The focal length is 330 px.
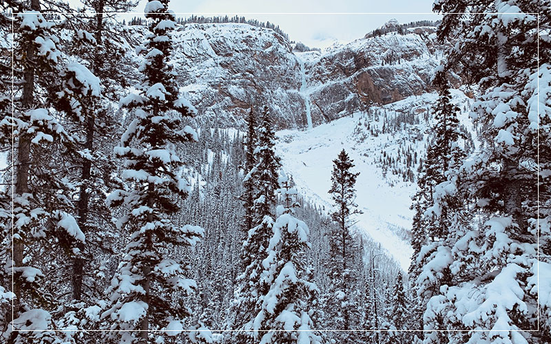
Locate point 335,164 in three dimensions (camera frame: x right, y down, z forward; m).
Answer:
(4.70, -0.62, 25.58)

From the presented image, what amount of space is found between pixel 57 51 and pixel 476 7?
984 cm

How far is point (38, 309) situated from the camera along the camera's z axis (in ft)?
21.9

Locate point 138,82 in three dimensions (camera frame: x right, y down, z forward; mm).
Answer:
(-4700, -3074, 11211)

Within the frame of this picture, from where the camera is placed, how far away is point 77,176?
1155 cm

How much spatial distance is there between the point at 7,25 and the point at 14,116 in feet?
7.13

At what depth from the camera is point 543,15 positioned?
280 inches

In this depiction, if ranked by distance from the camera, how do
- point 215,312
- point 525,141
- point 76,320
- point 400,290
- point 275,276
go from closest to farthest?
1. point 525,141
2. point 76,320
3. point 275,276
4. point 400,290
5. point 215,312

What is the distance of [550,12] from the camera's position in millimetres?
6859

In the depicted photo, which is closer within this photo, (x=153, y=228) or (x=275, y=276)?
(x=153, y=228)

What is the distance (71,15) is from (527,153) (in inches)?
421

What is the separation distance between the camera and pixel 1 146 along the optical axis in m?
7.14

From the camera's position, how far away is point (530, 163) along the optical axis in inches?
285

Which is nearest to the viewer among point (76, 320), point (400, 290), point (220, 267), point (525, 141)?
point (525, 141)

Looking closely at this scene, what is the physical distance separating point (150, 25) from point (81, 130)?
439 centimetres

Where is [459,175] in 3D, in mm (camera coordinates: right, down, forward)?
(4247, 71, 7555)

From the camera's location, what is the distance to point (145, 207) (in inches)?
378

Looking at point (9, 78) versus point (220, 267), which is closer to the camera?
point (9, 78)

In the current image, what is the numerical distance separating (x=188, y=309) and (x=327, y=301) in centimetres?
1777

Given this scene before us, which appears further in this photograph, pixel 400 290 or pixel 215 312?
pixel 215 312

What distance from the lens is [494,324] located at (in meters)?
5.64

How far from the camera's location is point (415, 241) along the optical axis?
24.7 m

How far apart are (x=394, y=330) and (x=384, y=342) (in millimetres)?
5402
